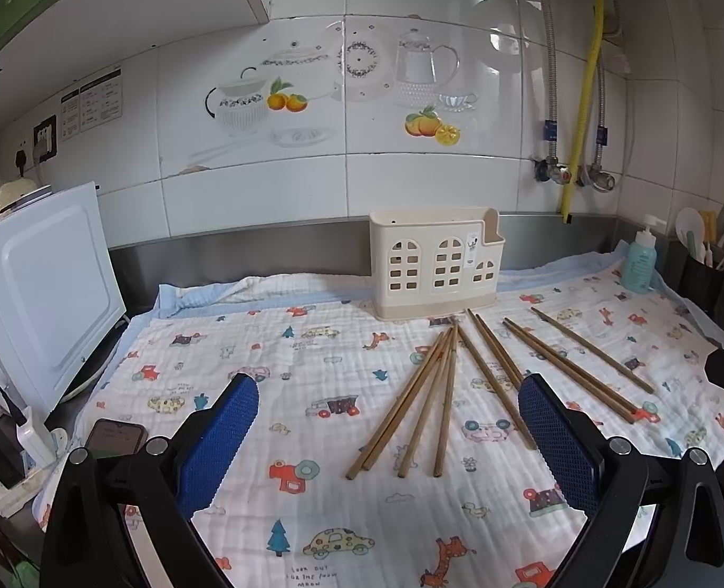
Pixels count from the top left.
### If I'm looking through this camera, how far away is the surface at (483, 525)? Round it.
~19 cm

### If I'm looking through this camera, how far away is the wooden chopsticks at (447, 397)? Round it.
~31 cm

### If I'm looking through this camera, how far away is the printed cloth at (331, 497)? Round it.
~22 cm

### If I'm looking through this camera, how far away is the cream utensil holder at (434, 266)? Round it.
~43 cm

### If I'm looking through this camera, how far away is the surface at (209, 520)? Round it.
~19 cm

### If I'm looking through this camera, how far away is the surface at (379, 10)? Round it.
~38 cm

